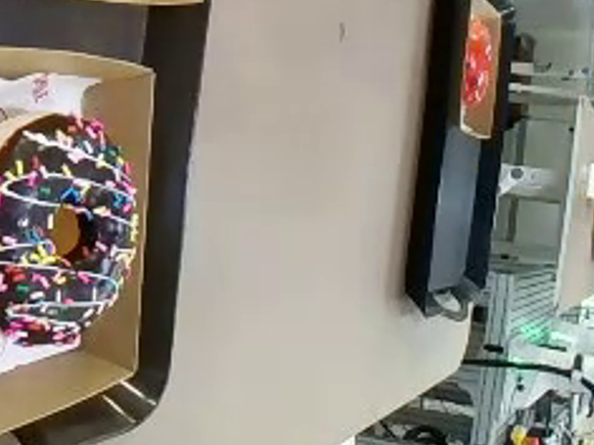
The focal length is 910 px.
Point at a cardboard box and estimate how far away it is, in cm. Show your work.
Location: (21, 395)
Endpoints: (11, 429), (28, 52)
Span in pixels = √((28 − 11)² + (429 − 52)²) = 377 px
True span ≈ 15.0 cm
Distance from the camera = focal length × true span ÷ span in pixels = 910 × 15.0 ÷ 377 = 36.2 cm
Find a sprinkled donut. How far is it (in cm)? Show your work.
Location: (36, 164)
Endpoints: (41, 116), (41, 343)
Span in pixels = 343 − 116 = 227 px
True span ≈ 9.0 cm
Distance from the camera = focal length × true span ÷ span in pixels = 910 × 9.0 ÷ 227 = 36.1 cm
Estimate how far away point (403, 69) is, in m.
0.827
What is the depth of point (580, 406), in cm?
324.0
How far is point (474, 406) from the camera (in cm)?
275.3
